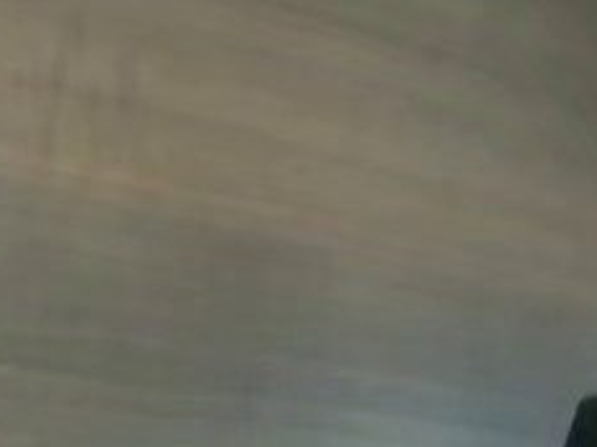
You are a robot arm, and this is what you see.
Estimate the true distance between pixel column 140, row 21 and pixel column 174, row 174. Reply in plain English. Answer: Going straight from pixel column 140, row 21 to pixel column 174, row 174 covers 9.1 centimeters.
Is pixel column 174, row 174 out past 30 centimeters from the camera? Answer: yes
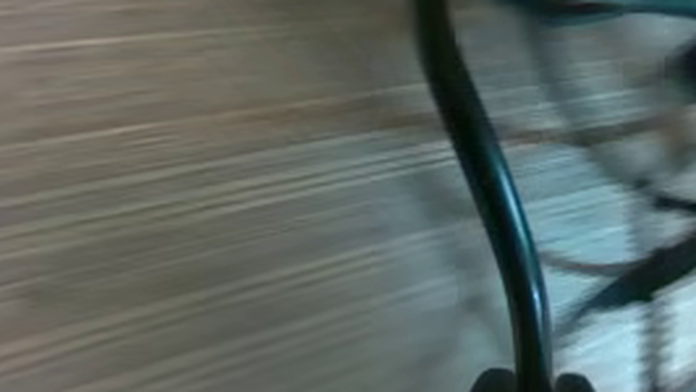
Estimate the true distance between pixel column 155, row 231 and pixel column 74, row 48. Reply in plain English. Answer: Going straight from pixel column 155, row 231 to pixel column 74, row 48 covers 3.5 centimeters.
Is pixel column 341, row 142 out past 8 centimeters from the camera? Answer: yes
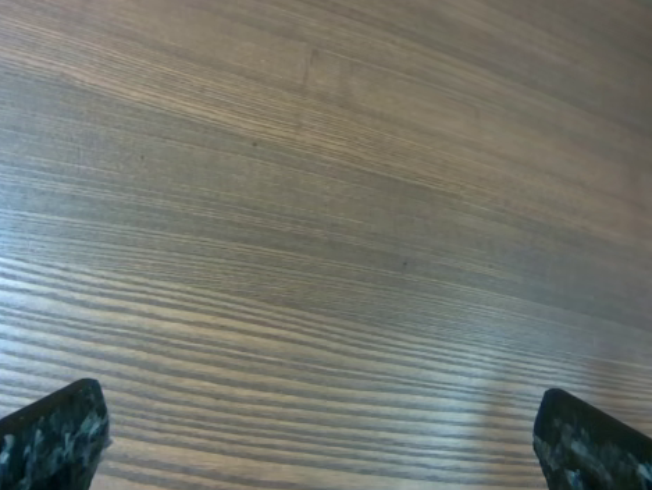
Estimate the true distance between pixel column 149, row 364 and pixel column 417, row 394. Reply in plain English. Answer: Going straight from pixel column 149, row 364 to pixel column 417, row 394 covers 17.8 centimeters.
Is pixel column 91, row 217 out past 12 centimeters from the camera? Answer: yes
